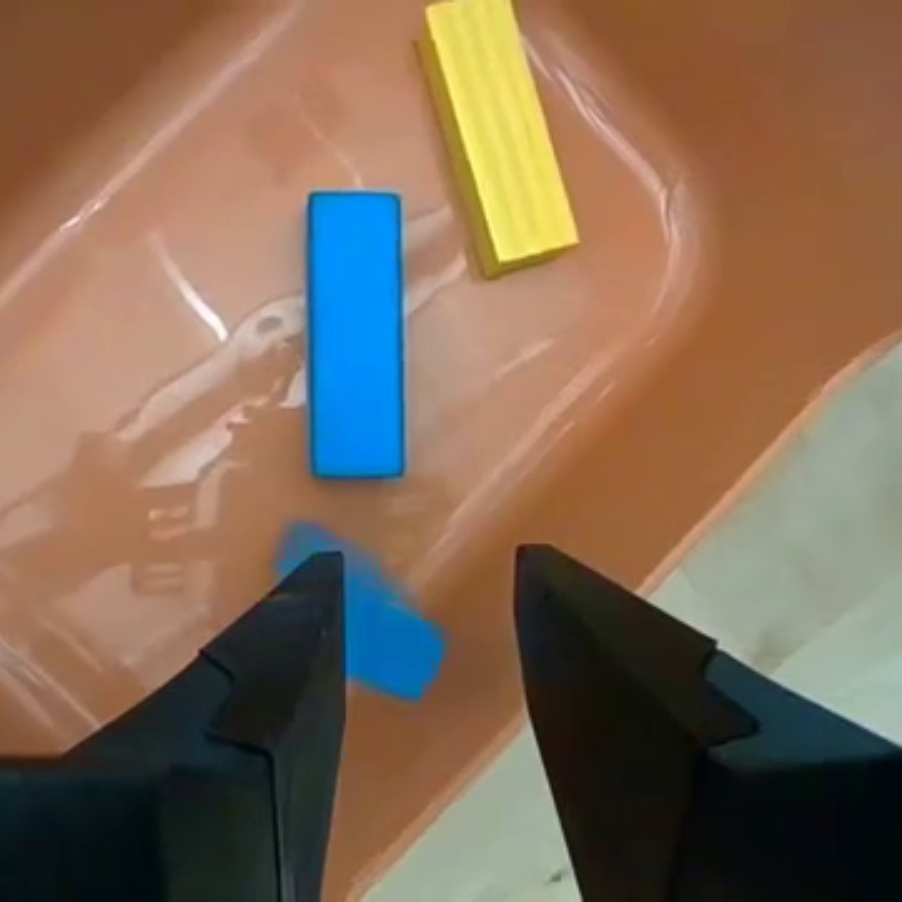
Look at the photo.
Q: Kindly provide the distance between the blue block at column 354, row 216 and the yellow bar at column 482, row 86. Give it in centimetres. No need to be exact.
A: about 5 cm
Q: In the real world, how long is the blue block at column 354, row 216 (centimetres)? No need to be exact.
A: about 7 cm
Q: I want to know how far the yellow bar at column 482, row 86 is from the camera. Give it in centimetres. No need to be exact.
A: about 22 cm
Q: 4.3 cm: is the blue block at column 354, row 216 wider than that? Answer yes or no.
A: no
